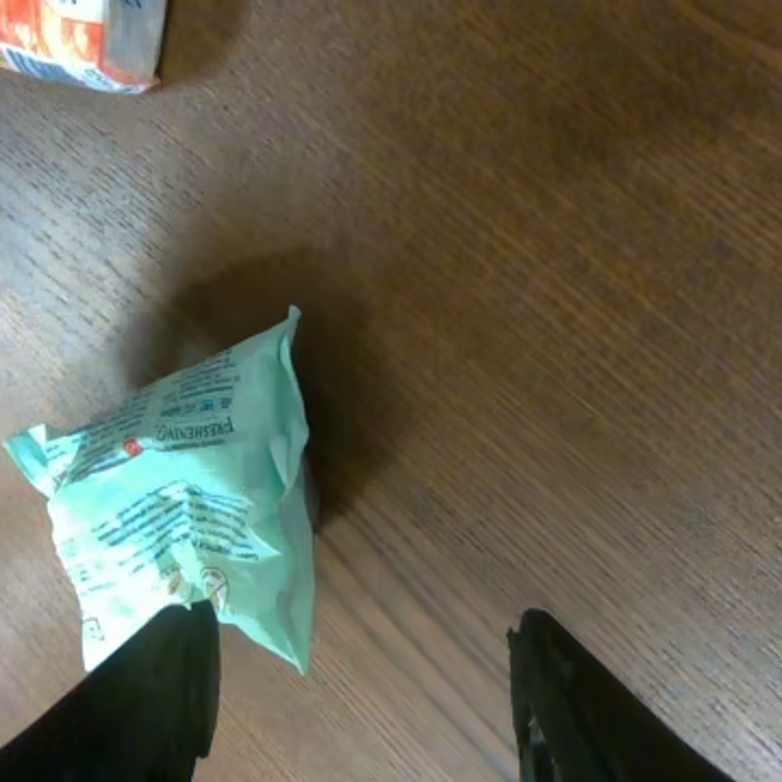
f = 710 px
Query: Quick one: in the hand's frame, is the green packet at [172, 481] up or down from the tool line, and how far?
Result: down by 0.023 m
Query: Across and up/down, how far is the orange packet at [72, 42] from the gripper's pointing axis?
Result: left by 0.070 m, up by 0.077 m
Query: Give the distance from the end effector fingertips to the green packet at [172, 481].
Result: 0.093 m
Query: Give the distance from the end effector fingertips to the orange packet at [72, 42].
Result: 0.162 m
